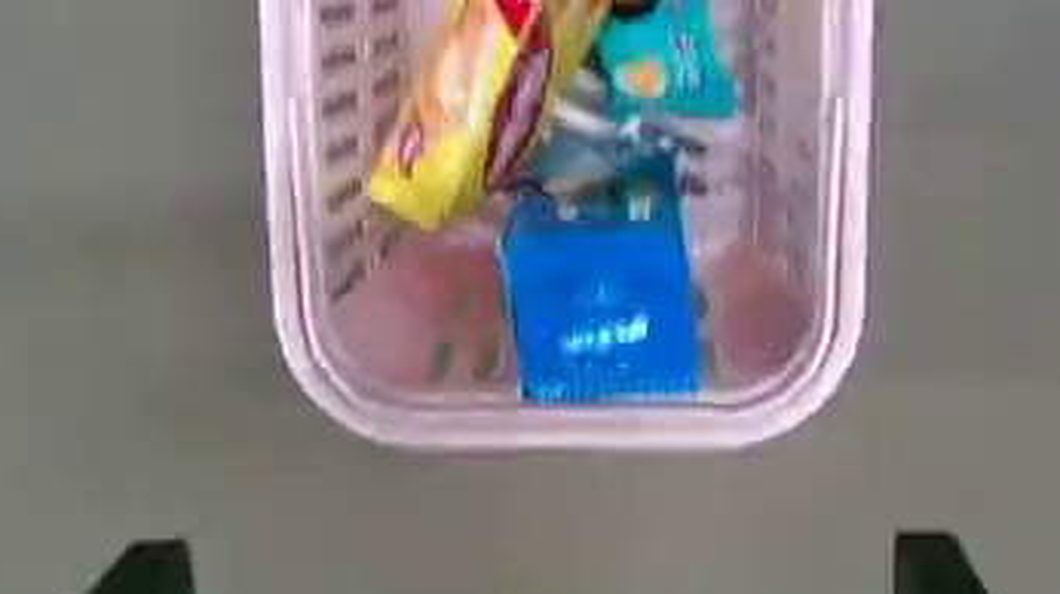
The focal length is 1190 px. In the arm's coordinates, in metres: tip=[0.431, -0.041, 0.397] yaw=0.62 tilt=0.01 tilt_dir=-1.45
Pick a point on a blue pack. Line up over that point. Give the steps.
Blue pack: at (598, 261)
Where the gripper would land: (609, 139)
Offset right in the picture ≈ 0.000 m
Offset up in the picture ≈ -0.014 m
Picture right, in the arm's axes = (cos(yaw), sin(yaw)) = (cos(0.62), sin(0.62)) = (0.814, 0.581)
Picture up, in the arm's axes = (-sin(yaw), cos(yaw)) = (-0.581, 0.814)
Move = offset right × picture right + offset up × picture up = 0.000 × (0.814, 0.581) + (-0.014) × (-0.581, 0.814) = (0.008, -0.011) m
New position = tip + move = (0.431, -0.041) + (0.008, -0.011) = (0.439, -0.052) m
Length of the move = √(0.008² + (-0.011)²) = 0.014 m
Lined up before the move (within 0.02 m)? 0.014 < 0.02, so yes
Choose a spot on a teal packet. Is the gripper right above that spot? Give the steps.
Teal packet: at (660, 62)
Where the gripper would land: (609, 139)
Offset right in the picture ≈ 0.022 m
Offset up in the picture ≈ 0.037 m
Picture right, in the arm's axes = (cos(yaw), sin(yaw)) = (cos(0.62), sin(0.62)) = (0.814, 0.581)
Picture up, in the arm's axes = (-sin(yaw), cos(yaw)) = (-0.581, 0.814)
Move = offset right × picture right + offset up × picture up = 0.022 × (0.814, 0.581) + 0.037 × (-0.581, 0.814) = (-0.004, 0.043) m
New position = tip + move = (0.431, -0.041) + (-0.004, 0.043) = (0.427, 0.002) m
Length of the move = √((-0.004)² + 0.043²) = 0.043 m
Lined up (within 0.02 m)? 0.043 ≥ 0.02, so no
